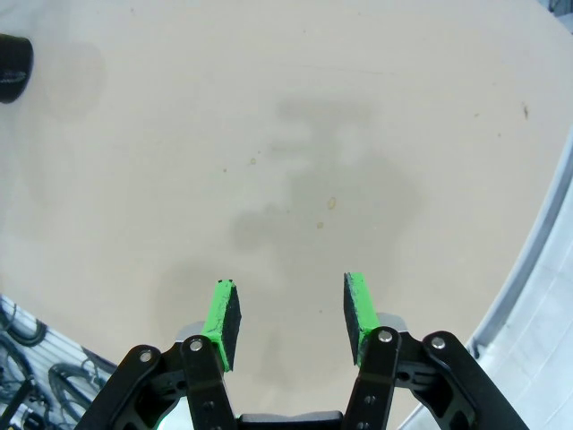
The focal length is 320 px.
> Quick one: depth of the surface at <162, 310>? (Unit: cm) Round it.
32 centimetres
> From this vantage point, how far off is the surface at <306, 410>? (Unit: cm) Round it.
36 centimetres
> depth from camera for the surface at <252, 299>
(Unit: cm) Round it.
31 centimetres
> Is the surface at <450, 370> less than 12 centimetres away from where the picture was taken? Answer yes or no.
yes
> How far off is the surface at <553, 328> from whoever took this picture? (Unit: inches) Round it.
16 inches
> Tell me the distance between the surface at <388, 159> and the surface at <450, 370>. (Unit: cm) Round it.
22 centimetres
